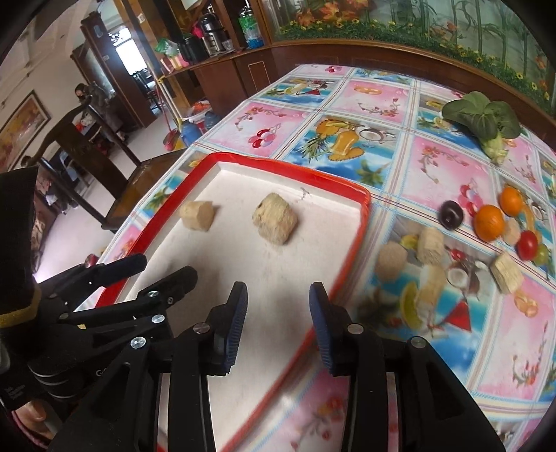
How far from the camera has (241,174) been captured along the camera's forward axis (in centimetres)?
25.1

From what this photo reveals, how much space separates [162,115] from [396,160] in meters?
3.688

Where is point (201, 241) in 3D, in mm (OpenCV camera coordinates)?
(-78, 16, 211)

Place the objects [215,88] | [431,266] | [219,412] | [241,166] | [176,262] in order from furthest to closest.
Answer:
[215,88] > [241,166] > [176,262] > [431,266] > [219,412]

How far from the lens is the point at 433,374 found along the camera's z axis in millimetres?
46

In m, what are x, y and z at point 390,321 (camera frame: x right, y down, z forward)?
(0.084, 0.070, 0.134)

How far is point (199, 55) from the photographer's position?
1.092m

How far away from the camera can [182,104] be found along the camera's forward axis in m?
1.650

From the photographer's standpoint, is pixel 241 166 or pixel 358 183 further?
pixel 241 166

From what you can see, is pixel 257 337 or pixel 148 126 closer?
pixel 257 337

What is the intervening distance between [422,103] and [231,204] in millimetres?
356

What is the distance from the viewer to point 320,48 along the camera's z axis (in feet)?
2.778

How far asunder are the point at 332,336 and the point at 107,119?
154.21 inches

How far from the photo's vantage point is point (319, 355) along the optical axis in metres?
0.133

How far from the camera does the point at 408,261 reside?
15.3 cm

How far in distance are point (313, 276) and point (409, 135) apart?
0.233 metres

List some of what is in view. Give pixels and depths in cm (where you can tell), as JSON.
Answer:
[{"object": "tomato", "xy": [527, 245]}, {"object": "leafy green vegetable", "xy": [482, 119]}, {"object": "red-rimmed white tray", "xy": [351, 257], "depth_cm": 13.8}, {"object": "dark plum", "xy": [451, 215], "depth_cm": 14.4}]

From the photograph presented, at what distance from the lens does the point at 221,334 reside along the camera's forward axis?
74 mm
